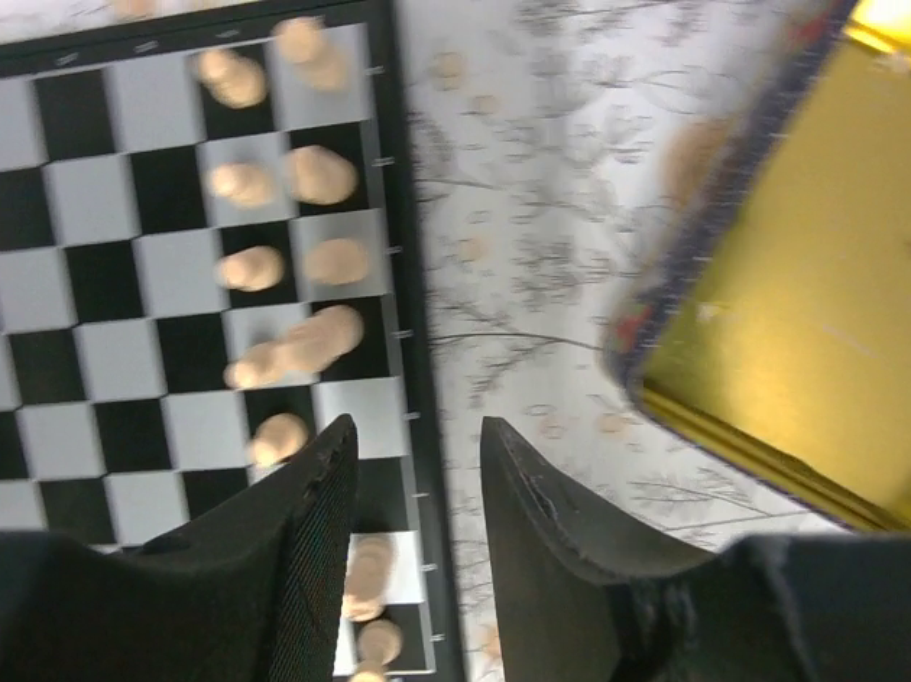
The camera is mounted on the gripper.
gripper approach distance the gold tin at 837,361	2.6 inches
the pale pawn at 227,72 left-right relation to gripper	left
Euclidean distance to the board at 71,331 from fingertips	6.9 inches
side offset from the jaws to the gold tin at 837,361	6.2 inches to the right
